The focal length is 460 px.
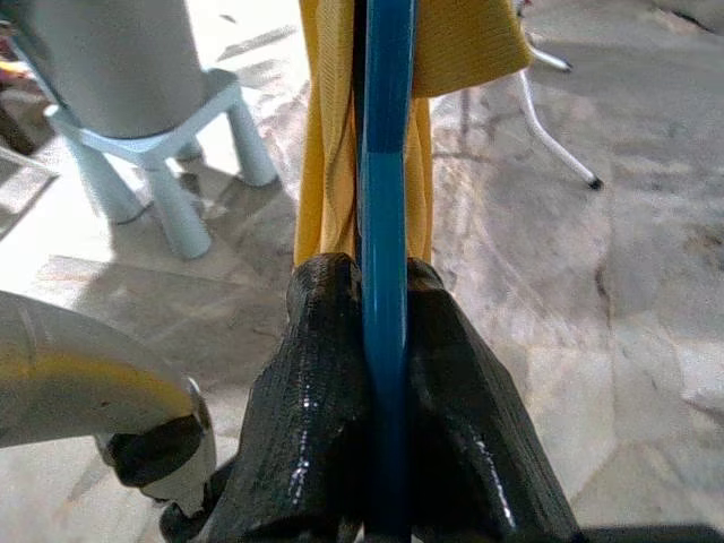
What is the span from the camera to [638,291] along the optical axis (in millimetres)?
939

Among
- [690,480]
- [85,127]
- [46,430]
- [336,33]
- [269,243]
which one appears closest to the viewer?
[336,33]

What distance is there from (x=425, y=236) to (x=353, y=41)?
63 millimetres

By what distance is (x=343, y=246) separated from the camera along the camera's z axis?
10.2 centimetres

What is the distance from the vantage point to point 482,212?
1.086m

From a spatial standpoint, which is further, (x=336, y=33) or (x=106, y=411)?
(x=106, y=411)

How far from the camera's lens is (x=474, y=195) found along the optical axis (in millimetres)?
1121

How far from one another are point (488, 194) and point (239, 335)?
2.201 feet

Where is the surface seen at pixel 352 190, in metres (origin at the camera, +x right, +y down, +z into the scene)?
(-0.002, -0.016, 0.096)

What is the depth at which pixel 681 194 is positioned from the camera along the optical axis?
1097mm

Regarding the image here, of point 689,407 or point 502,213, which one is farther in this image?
point 502,213

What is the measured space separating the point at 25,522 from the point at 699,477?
1.094 meters

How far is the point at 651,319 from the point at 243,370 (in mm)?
801

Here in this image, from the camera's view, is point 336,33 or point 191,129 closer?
point 336,33

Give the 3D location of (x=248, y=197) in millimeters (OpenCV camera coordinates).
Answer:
(-280, -176, 1143)

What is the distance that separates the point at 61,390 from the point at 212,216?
2.764ft

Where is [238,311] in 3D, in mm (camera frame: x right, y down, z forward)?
(-253, 90, 946)

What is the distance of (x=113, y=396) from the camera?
34.8 cm

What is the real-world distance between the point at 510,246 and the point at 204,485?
2.523 ft

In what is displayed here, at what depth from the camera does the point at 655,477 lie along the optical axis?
0.733 meters

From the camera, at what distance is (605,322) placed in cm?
89.9

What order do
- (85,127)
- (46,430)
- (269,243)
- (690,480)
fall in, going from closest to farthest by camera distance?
(46,430)
(690,480)
(85,127)
(269,243)

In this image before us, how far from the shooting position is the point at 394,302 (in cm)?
6.4
